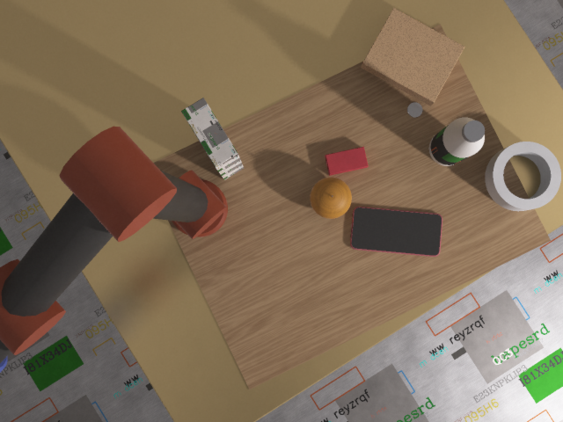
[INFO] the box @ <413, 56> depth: 1.2 metres
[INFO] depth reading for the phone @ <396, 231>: 1.3 metres
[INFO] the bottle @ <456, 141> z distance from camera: 1.1 metres
